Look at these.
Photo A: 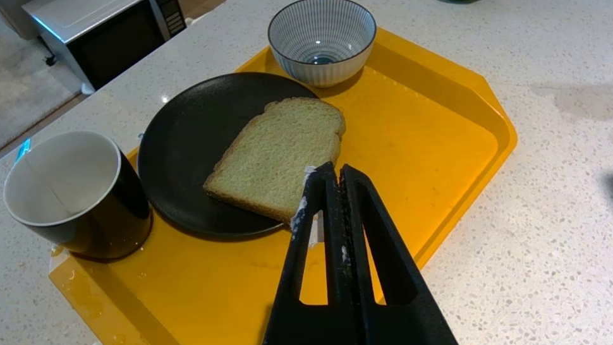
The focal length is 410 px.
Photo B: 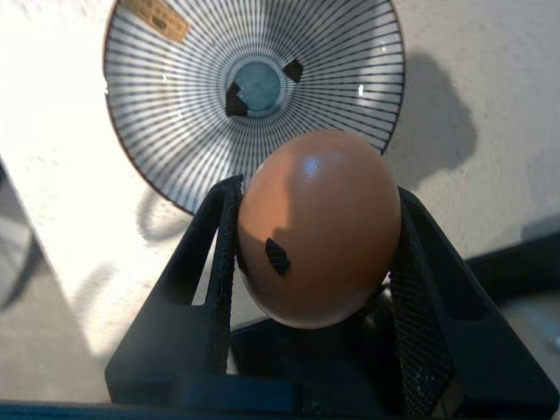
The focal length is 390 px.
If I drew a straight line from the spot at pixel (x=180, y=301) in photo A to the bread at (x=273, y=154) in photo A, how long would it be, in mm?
Around 155 millimeters
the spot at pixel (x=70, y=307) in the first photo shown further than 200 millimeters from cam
Yes
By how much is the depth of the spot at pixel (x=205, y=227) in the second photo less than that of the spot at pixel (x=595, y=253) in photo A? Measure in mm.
255 millimeters
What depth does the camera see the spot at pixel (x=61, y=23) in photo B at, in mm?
Around 218 millimeters
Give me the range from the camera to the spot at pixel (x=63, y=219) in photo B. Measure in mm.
Around 258 millimeters
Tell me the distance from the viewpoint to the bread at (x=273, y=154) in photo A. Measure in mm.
Around 385 millimeters
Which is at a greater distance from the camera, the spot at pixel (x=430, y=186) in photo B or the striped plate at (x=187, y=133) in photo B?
The spot at pixel (x=430, y=186) in photo B
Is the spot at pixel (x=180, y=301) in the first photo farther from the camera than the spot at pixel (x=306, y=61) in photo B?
Yes
